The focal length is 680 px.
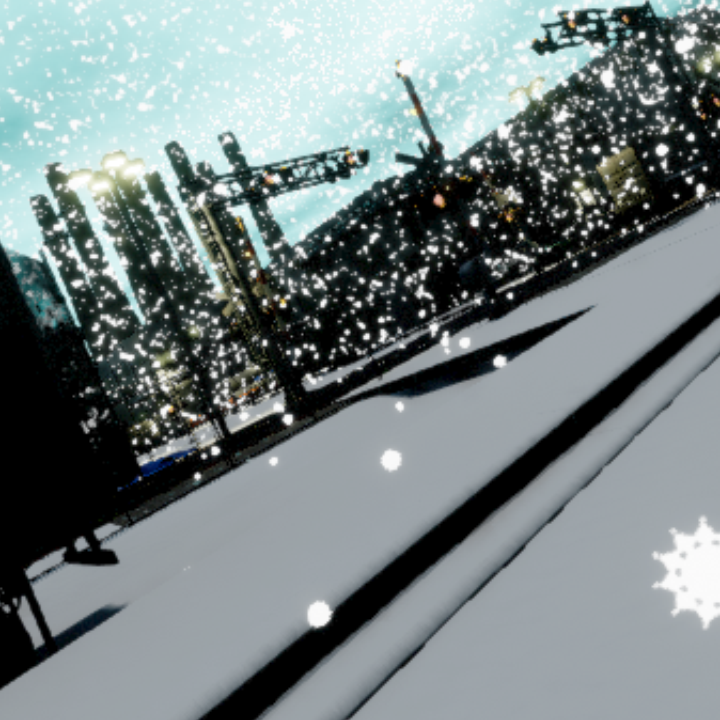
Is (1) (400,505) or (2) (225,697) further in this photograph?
(1) (400,505)

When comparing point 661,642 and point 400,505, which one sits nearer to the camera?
point 661,642

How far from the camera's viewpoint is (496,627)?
3.01m

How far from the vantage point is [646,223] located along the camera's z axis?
3323 centimetres

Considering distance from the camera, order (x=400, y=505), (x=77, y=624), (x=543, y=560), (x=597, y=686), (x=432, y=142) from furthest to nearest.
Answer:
(x=432, y=142) → (x=77, y=624) → (x=400, y=505) → (x=543, y=560) → (x=597, y=686)

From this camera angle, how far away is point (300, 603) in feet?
11.6

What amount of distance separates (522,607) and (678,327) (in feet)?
11.7

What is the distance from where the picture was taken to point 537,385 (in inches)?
242

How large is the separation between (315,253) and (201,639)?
5249 cm

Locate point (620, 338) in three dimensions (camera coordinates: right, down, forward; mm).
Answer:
(2476, -222, 6316)

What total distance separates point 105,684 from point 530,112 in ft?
242

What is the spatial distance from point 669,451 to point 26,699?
4062 mm

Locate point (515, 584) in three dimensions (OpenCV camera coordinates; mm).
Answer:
(738, 1018, 3301)

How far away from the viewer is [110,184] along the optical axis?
22.9m

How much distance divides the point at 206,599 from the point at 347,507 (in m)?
1.12

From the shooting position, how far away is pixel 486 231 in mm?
53939

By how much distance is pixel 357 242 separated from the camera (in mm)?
53585

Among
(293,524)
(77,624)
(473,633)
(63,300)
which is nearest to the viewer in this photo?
(473,633)

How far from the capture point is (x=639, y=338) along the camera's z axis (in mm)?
5689

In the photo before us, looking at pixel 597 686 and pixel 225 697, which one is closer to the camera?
pixel 597 686

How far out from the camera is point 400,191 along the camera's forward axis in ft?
164

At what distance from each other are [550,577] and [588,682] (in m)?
0.86

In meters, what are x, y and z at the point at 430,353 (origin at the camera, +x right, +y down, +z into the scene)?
(1.78, -0.24, 16.79)
